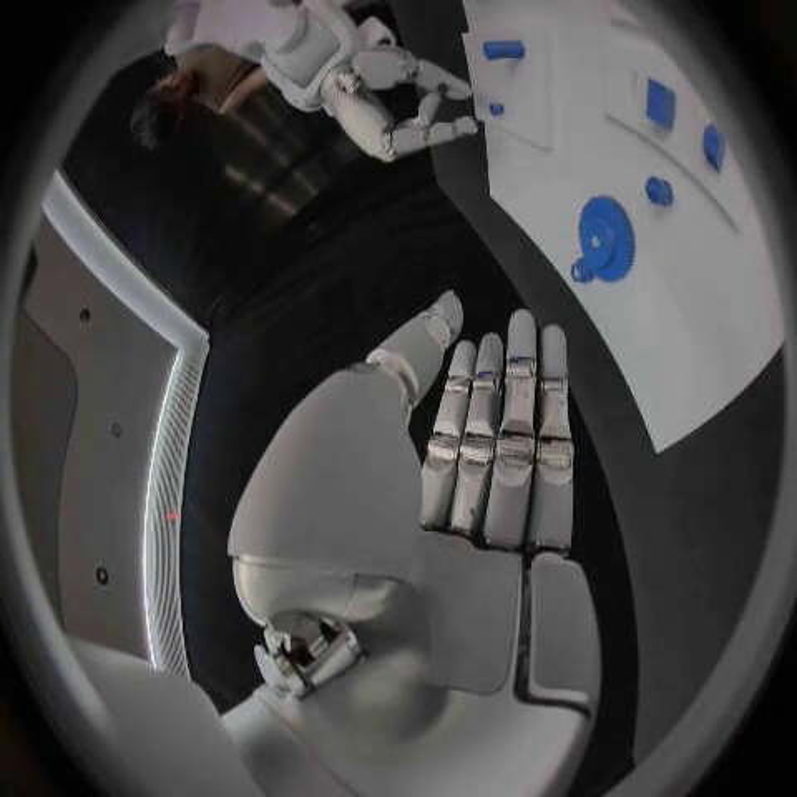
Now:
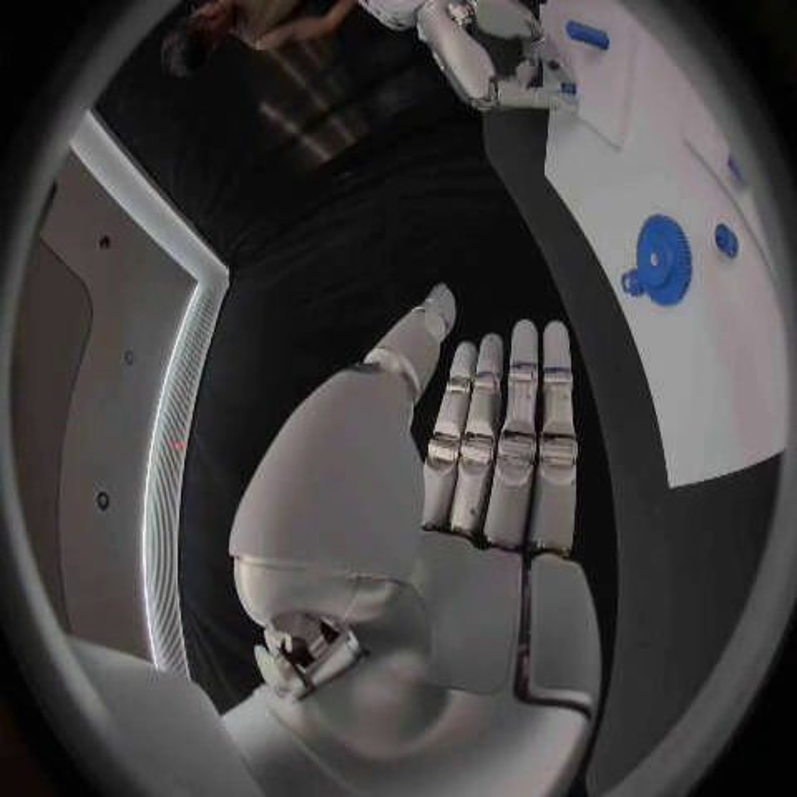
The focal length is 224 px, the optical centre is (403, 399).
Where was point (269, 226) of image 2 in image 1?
[244, 286]
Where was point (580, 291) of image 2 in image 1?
[537, 293]
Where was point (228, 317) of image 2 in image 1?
[211, 380]
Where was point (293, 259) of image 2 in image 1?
[269, 316]
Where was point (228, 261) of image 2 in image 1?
[206, 326]
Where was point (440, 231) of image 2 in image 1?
[405, 266]
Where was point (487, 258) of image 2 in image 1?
[452, 283]
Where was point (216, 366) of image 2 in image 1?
[203, 430]
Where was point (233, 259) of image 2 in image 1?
[211, 323]
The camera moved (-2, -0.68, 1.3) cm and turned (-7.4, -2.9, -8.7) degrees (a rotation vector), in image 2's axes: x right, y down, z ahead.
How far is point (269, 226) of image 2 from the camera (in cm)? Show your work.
Match in image 1: (244, 286)
Lens distortion: too large to triangulate
Depth by eye ~ 109.4 cm
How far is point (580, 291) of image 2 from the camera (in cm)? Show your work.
Match in image 1: (537, 293)
Lens distortion: too large to triangulate
Depth by eye ~ 26.2 cm
